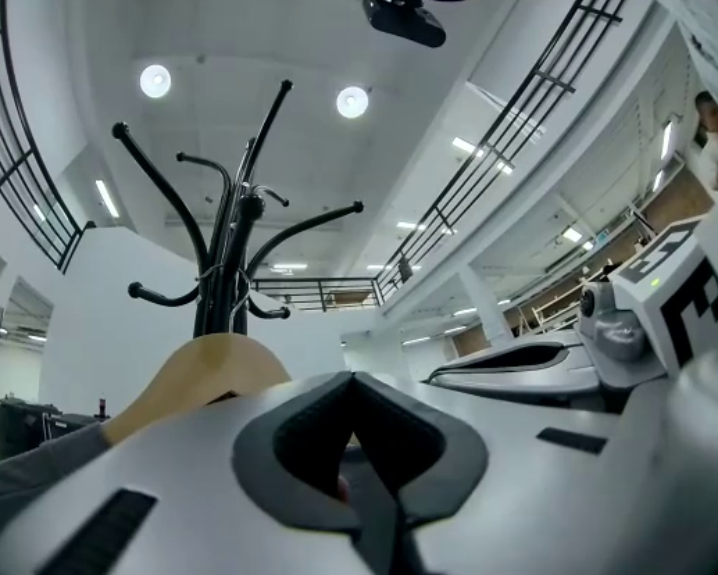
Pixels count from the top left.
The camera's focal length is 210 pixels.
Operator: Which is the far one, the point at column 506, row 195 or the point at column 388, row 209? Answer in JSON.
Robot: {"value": "point at column 388, row 209"}
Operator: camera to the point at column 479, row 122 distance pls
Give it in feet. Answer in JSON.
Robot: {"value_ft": 11.4}
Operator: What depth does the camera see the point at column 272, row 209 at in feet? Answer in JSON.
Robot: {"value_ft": 17.6}
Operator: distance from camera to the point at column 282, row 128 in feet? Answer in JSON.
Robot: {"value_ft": 11.6}
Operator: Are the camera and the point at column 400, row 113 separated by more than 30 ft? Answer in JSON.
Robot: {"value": false}
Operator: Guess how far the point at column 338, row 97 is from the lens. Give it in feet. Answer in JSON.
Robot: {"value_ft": 9.6}
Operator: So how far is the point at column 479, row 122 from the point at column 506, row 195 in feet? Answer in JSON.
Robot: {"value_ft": 8.3}
